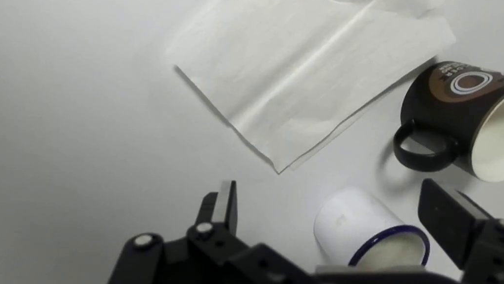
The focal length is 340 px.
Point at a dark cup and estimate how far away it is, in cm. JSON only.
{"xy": [464, 111], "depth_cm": 27.9}
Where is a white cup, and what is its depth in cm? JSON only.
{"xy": [354, 221], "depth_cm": 32.8}
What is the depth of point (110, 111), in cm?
26.0
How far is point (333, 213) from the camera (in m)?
0.352
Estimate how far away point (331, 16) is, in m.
0.278
